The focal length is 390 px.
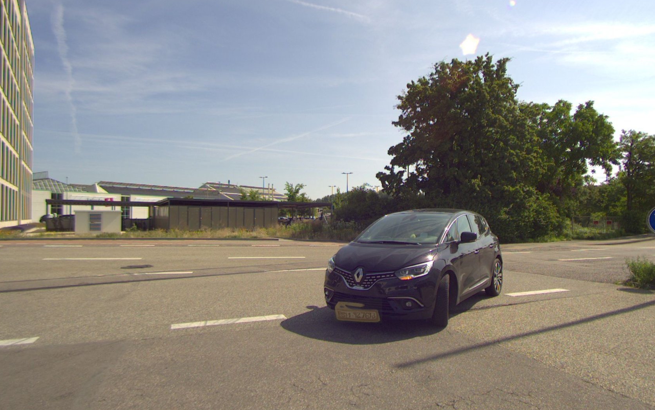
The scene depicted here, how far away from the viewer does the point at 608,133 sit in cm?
3396

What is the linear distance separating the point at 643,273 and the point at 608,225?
29728 millimetres

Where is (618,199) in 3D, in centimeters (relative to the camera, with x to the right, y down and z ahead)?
(2877, -47, 3454)

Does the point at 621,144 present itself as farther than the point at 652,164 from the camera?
Yes

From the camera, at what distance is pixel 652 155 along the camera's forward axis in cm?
3436

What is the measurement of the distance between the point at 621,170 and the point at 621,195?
2.41 meters

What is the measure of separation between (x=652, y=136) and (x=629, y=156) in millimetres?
2476

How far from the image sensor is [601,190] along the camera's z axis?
60.4 metres

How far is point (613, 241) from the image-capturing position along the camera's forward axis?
52.2 ft

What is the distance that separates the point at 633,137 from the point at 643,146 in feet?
9.09

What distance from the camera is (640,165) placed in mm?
35018

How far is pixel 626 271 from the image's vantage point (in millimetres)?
7642

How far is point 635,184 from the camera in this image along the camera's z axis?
35287 mm

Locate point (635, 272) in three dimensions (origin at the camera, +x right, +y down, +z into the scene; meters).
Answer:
(6.69, 1.35, 7.56)

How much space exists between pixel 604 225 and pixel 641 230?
109 inches

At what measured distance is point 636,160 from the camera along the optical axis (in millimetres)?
35031

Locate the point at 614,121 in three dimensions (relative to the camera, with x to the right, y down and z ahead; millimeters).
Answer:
(30785, -8219, 37561)

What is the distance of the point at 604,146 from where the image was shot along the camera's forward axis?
35.1 metres

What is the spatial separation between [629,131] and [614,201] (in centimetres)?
674
